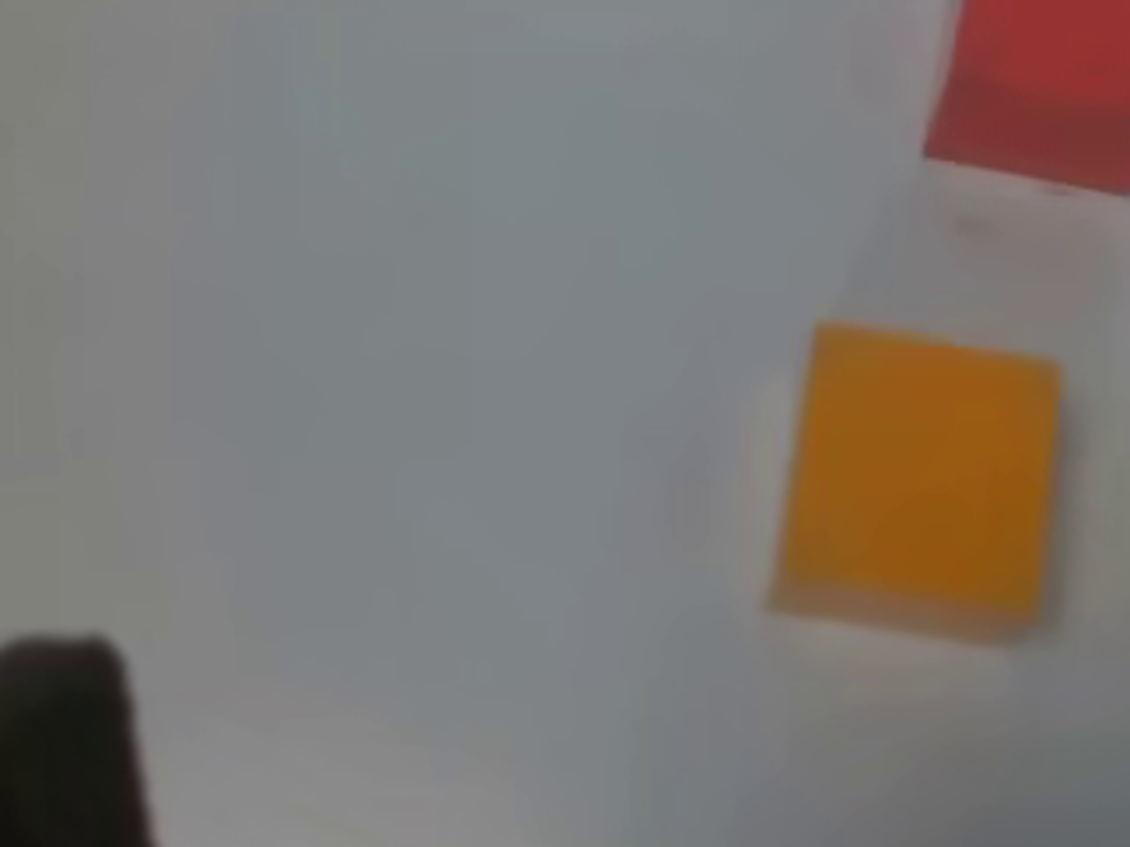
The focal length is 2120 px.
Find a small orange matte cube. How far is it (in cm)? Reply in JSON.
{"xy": [925, 439], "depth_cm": 32.8}
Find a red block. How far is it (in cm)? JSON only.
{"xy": [1072, 47], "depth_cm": 35.6}
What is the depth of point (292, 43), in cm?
38.4
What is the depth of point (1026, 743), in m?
0.35
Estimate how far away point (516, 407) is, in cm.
36.3
